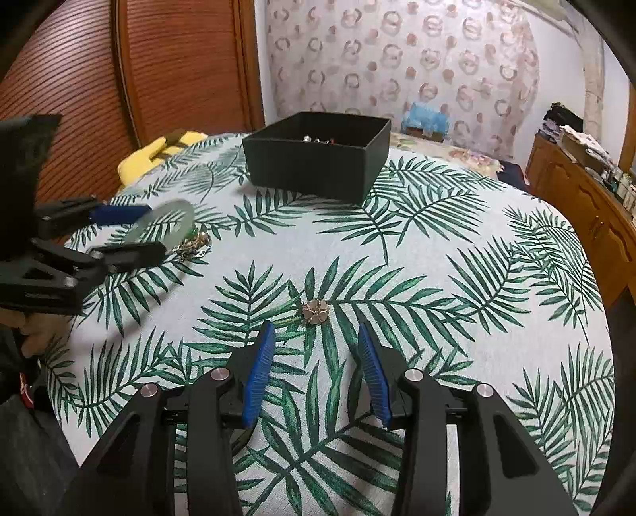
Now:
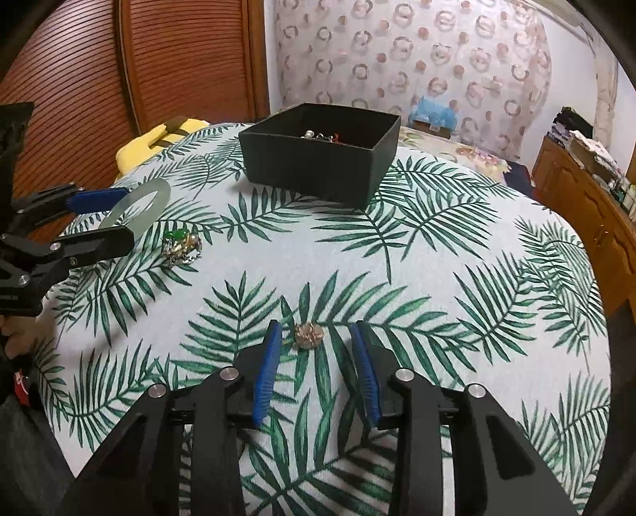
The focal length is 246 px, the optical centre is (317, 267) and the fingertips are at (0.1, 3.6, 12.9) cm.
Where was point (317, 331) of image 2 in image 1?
[323, 307]
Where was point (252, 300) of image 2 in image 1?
[261, 285]
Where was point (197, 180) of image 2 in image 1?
[202, 186]
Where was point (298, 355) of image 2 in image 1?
[306, 330]
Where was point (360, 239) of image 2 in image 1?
[358, 230]
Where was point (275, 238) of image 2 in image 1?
[279, 232]
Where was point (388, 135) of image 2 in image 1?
[380, 135]
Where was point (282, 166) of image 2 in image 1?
[282, 169]
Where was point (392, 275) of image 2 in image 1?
[389, 259]
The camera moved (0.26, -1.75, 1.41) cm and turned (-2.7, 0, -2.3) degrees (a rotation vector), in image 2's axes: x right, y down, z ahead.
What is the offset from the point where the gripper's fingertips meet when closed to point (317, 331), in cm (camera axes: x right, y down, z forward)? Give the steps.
Same point in image 1: (323, 307)
Lens distortion: small
Corrected for the turn = (323, 307) rotated by (2.7, 0, 2.3) degrees = (322, 295)
Disparity in y = 295 - 331 = -36 px
Pixels from centre = 295 - 267 = 28 px
Depth = (focal length * move down - pixels from centre * move ahead) / disparity = (246 * (-1.75) - 28 * 1.41) / (-36) = (-430.5 - 39.48) / (-36) = -469.98 / (-36) = 13.1 cm
Right of the camera = (x - centre x) * depth / focal length = (317 - 317) * 13.1 / 246 = 0.0 cm
Down from the camera = (y - centre y) * depth / focal length = (331 - 267) * 13.1 / 246 = 3.4 cm
From the fingertips = (right, down, depth) - fingertips = (0.0, 3.4, 13.1) - (0.1, 3.6, 12.9) = (-0.1, -0.2, 0.2) cm
Between the fingers? yes
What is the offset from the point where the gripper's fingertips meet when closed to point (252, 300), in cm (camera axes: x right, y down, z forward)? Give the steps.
Same point in image 1: (261, 285)
Lens distortion: small
Corrected for the turn = (261, 285) rotated by (2.7, 0, 2.3) degrees = (261, 271)
Disparity in y = 271 - 300 = -29 px
Pixels from centre = 271 - 267 = 4 px
Depth = (focal length * move down - pixels from centre * move ahead) / disparity = (246 * (-1.75) - 4 * 1.41) / (-29) = (-430.5 - 5.64) / (-29) = -436.14 / (-29) = 15.0 cm
Right of the camera = (x - centre x) * depth / focal length = (252 - 317) * 15.0 / 246 = -4.0 cm
Down from the camera = (y - centre y) * depth / focal length = (300 - 267) * 15.0 / 246 = 2.0 cm
From the fingertips = (right, down, depth) - fingertips = (-4.0, 2.0, 15.0) - (0.1, 3.6, 12.9) = (-4.1, -1.6, 2.1) cm
Between the fingers? no
